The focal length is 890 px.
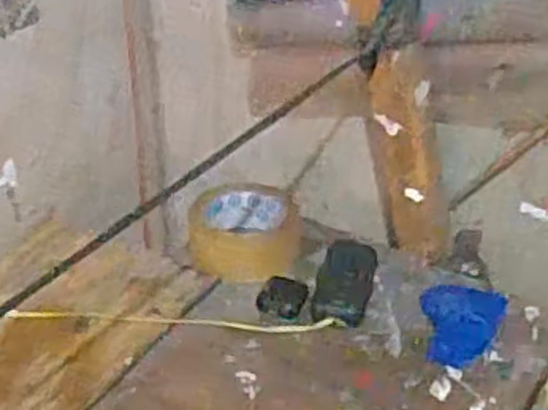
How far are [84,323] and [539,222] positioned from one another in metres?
0.43

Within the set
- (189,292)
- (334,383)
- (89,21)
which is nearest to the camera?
(334,383)

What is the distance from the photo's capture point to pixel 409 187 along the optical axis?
0.86 metres

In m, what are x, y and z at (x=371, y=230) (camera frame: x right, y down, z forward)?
(0.110, 0.029, 1.004)

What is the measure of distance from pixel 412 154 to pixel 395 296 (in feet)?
0.45

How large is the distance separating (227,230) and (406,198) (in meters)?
0.18

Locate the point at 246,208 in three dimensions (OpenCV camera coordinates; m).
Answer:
(-0.029, 0.003, 0.912)

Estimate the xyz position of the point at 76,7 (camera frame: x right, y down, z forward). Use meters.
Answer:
(-0.208, -0.209, 0.933)

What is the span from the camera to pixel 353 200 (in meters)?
1.00

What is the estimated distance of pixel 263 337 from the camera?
2.624ft

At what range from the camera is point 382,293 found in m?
0.85

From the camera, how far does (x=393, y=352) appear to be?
0.79 m

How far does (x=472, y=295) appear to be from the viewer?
83.1 centimetres

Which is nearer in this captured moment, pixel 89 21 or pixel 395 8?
pixel 395 8

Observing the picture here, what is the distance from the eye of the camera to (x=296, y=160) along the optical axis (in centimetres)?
100.1

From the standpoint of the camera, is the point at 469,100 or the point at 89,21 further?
the point at 89,21

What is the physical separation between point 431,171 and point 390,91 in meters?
0.09

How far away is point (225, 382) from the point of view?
0.76m

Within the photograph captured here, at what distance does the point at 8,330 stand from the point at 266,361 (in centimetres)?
24.7

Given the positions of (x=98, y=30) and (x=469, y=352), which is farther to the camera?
(x=98, y=30)

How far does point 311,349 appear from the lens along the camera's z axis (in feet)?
2.58

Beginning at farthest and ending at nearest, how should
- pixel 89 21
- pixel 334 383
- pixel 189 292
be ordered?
1. pixel 89 21
2. pixel 189 292
3. pixel 334 383

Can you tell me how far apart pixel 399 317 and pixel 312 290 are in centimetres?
8.5
